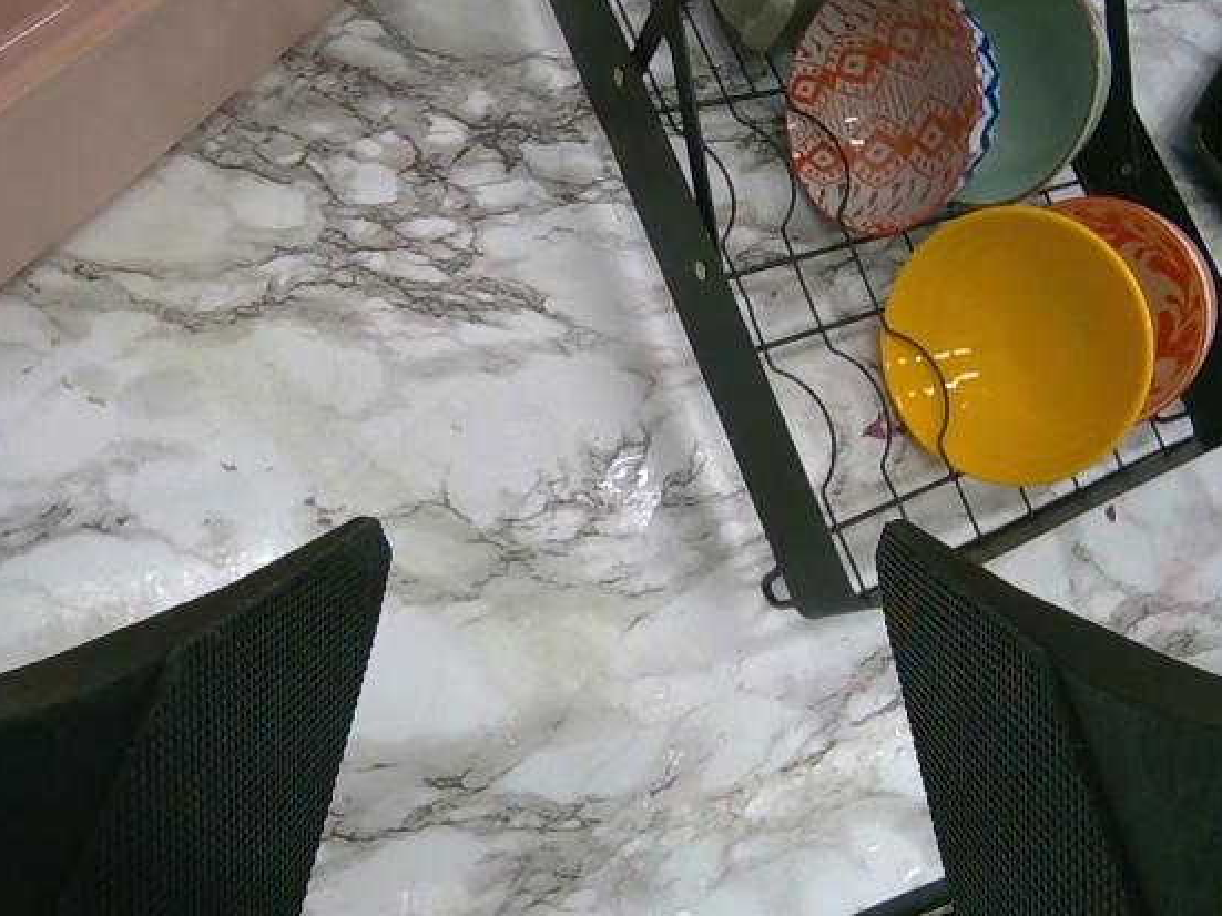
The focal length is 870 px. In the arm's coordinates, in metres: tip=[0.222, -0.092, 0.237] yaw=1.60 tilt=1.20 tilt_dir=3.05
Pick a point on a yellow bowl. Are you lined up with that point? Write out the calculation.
Yellow bowl: pixel (1030, 318)
Spot straight below the gripper: (484, 633)
Offset right in the image ~ 0.228 m
Offset up in the image ~ 0.140 m
Image right, in the arm's axes = (cos(yaw), sin(yaw)) = (cos(1.60), sin(1.60)) = (-0.029, 1.000)
Image up, in the arm's axes = (-sin(yaw), cos(yaw)) = (-1.000, -0.029)
Move = offset right * image right + offset up * image up = 0.228 * (-0.029, 1.000) + 0.140 * (-1.000, -0.029) = (-0.147, 0.224) m
Target = tip + move = (0.222, -0.092) + (-0.147, 0.224) = (0.075, 0.132) m
Distance to move = sqrt((-0.147)**2 + 0.224**2) = 0.268 m
Lined up (within 0.02 m)? 0.268 >= 0.02, so no
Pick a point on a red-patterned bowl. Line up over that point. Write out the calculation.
Red-patterned bowl: pixel (881, 87)
Spot straight below the gripper: (484, 633)
Offset right in the image ~ 0.175 m
Offset up in the image ~ 0.270 m
Image right, in the arm's axes = (cos(yaw), sin(yaw)) = (cos(1.60), sin(1.60)) = (-0.029, 1.000)
Image up, in the arm's axes = (-sin(yaw), cos(yaw)) = (-1.000, -0.029)
Move = offset right * image right + offset up * image up = 0.175 * (-0.029, 1.000) + 0.270 * (-1.000, -0.029) = (-0.275, 0.167) m
Target = tip + move = (0.222, -0.092) + (-0.275, 0.167) = (-0.053, 0.075) m
Distance to move = sqrt((-0.275)**2 + 0.167**2) = 0.322 m
Lined up before moving (within 0.02 m)? 0.322 >= 0.02, so no
